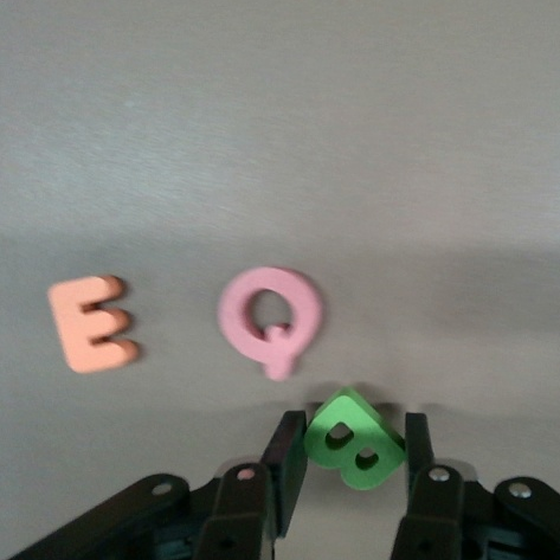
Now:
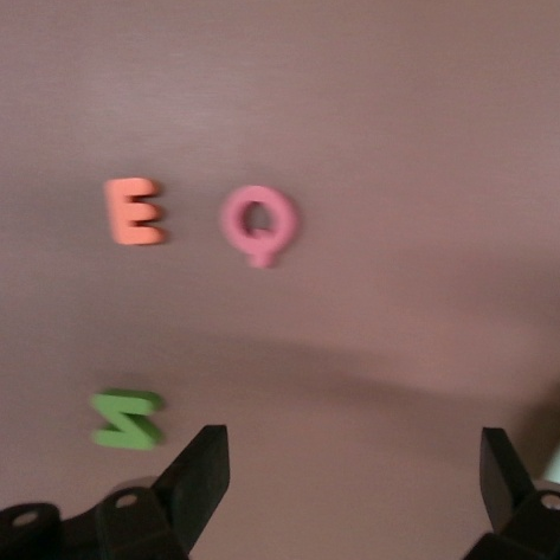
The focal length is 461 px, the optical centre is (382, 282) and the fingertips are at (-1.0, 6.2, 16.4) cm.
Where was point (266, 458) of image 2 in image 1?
out of view
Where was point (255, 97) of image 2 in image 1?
[246, 149]
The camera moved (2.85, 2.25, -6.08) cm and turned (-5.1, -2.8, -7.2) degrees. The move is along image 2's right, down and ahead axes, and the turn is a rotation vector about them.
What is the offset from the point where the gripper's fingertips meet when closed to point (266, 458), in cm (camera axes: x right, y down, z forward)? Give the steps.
Same point in image 1: out of view, so can't triangulate
Depth ≈ 24.9 cm
Right of the camera = (x - centre x) × depth / focal length = (266 - 382) × 24.9 / 461 = -6.3 cm
Down from the camera = (y - centre y) × depth / focal length = (458 - 282) × 24.9 / 461 = 9.5 cm
Offset = (right, down, depth) - fingertips = (-6.3, 9.5, 24.9) - (-1.0, 6.2, 16.4) = (-5.3, 3.3, 8.5) cm
Would the fingertips close on that exact spot? no
